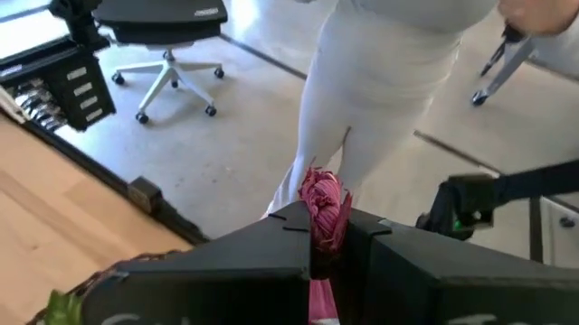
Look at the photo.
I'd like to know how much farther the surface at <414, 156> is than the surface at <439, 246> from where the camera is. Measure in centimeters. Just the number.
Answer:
194.5
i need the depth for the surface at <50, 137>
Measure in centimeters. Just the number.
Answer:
55.5
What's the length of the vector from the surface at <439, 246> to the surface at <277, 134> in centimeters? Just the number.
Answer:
189.9
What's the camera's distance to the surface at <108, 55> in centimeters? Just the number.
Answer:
209.7
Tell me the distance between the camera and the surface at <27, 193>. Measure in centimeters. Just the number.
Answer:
47.8
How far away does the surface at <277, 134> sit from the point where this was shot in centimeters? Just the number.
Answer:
194.1
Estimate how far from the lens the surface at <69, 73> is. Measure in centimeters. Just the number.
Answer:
70.4
